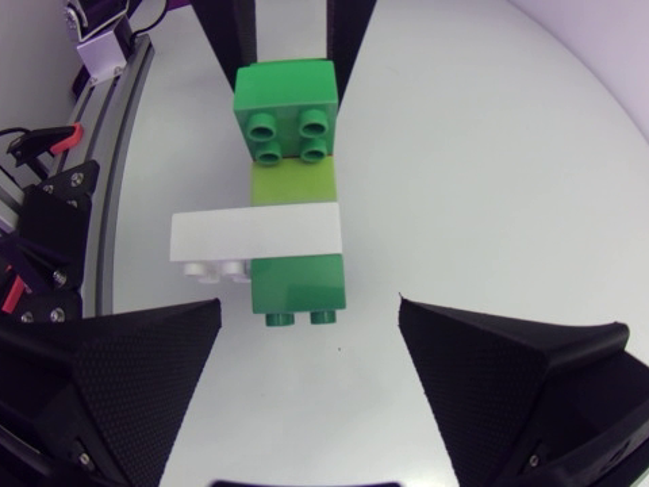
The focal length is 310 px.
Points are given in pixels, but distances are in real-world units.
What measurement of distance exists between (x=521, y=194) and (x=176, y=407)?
30.7cm

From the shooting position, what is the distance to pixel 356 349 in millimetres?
195

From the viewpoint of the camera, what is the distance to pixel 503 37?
40.8 centimetres

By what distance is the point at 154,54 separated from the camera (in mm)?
356

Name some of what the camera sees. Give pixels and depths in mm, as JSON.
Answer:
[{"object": "white brick", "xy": [256, 234], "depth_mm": 103}]

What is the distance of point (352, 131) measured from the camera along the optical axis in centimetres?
27.4

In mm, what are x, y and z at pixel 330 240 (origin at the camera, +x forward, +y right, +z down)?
(103, 2, -1)

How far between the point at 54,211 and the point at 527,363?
25.2 centimetres

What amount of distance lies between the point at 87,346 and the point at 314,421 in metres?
0.168

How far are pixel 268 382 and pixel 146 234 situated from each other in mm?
154

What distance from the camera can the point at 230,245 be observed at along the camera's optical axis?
0.103 m

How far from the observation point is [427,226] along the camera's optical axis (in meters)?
0.233

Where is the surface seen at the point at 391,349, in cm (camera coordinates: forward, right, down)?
(19.4, 4.5, 7.1)

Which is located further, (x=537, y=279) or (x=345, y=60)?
(x=537, y=279)

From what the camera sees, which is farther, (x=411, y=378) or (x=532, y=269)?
(x=532, y=269)

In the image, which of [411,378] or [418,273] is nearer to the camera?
[411,378]

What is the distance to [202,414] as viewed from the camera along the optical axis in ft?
0.563

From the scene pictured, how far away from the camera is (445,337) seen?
82mm
